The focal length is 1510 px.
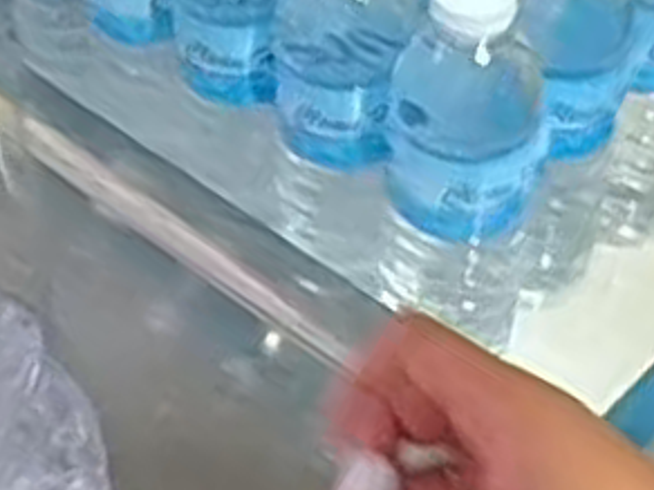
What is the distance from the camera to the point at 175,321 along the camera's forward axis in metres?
0.675

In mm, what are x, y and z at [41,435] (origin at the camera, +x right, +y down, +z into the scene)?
(-81, 54, 426)

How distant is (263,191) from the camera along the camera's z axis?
28.05 inches

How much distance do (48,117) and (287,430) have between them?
0.735ft

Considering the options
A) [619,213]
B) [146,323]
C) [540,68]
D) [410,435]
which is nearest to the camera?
[410,435]

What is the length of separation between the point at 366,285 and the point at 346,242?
0.023 meters

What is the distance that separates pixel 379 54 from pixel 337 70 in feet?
0.065

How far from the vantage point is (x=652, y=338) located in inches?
29.33

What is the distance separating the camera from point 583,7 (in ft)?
2.070

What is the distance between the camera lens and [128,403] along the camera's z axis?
637 millimetres

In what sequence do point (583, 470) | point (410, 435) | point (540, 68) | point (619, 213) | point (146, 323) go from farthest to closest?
point (619, 213), point (146, 323), point (540, 68), point (410, 435), point (583, 470)

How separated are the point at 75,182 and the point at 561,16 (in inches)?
9.78

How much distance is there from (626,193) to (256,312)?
186mm

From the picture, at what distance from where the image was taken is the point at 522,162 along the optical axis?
2.034ft

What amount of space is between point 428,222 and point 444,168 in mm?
23

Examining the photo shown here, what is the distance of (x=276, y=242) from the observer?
0.699 metres

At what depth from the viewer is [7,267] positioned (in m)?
0.655

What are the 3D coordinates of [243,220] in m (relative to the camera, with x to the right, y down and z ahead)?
(-0.039, -0.012, 0.708)

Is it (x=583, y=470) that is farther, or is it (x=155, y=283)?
(x=155, y=283)

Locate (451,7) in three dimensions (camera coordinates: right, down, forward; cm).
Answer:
(4.5, -8.7, 55.8)

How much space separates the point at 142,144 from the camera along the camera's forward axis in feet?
2.434

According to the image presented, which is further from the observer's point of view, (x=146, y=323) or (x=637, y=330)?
(x=637, y=330)

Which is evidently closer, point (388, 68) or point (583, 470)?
point (583, 470)
